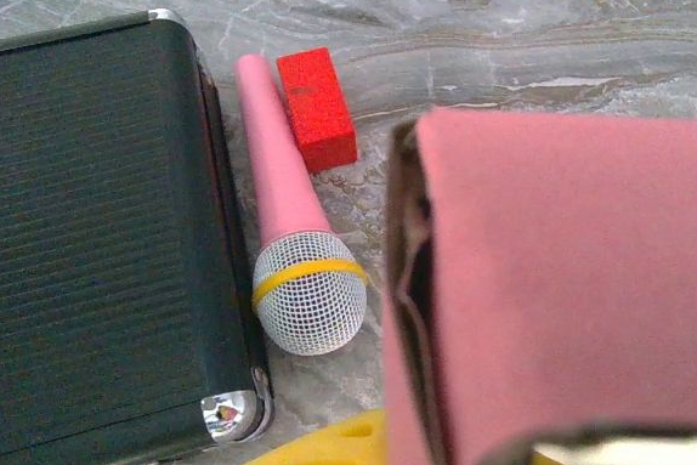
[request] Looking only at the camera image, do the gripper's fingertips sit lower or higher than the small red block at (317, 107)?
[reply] In the camera image, the gripper's fingertips appear lower than the small red block at (317, 107).
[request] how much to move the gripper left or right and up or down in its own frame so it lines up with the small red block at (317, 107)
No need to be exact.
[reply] It's 4 cm left and 4 cm up in the gripper's frame.
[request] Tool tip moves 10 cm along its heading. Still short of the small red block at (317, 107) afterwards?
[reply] Yes
